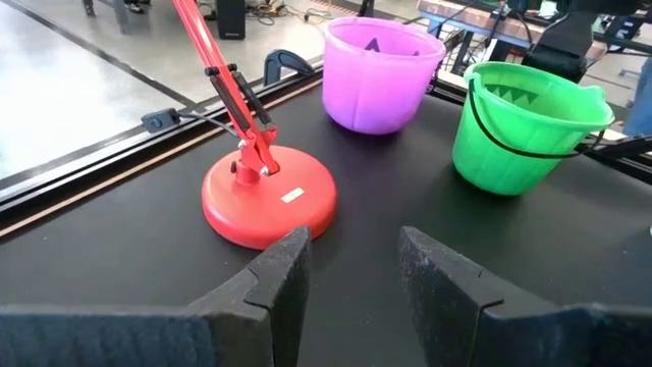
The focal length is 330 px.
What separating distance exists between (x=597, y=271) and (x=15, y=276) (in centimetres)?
57.3

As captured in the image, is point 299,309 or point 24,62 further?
point 24,62

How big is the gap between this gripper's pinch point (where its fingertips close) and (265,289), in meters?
0.05

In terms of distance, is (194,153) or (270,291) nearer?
(270,291)

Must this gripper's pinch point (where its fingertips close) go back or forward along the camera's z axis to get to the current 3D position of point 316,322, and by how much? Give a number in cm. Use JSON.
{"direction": "forward", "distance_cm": 17.1}

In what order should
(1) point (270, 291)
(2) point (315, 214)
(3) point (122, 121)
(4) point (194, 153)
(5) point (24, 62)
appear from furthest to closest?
1. (5) point (24, 62)
2. (3) point (122, 121)
3. (4) point (194, 153)
4. (2) point (315, 214)
5. (1) point (270, 291)

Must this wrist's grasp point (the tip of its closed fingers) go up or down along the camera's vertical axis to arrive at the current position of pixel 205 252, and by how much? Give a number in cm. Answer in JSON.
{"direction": "down", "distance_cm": 4.5}

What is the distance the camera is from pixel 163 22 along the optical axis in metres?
3.26

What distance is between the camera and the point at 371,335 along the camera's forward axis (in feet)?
0.91

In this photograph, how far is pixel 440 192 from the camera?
0.44 meters

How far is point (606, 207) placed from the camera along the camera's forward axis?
459mm

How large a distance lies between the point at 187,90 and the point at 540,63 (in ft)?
7.51

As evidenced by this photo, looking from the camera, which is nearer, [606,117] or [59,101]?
[606,117]

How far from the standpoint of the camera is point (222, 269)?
0.31 m

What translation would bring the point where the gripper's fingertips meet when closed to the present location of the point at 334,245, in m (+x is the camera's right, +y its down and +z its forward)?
(-0.003, 0.043, 0.238)

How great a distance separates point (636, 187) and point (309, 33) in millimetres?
3557

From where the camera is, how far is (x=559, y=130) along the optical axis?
0.34 meters

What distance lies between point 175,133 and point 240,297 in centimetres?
42.3

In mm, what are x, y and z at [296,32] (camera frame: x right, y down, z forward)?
(-337, -1667, 3555)

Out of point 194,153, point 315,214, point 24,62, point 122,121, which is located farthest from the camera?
point 24,62

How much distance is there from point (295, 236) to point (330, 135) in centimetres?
42.6

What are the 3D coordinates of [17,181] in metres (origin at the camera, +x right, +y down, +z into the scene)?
(-1.413, -0.019, 1.486)

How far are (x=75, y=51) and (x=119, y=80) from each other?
650 millimetres

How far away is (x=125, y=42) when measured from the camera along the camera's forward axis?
2.80 m

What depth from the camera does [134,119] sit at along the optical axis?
196.7cm

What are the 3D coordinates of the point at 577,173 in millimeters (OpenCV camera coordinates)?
(394, -20, 516)

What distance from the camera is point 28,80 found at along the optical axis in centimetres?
215.8
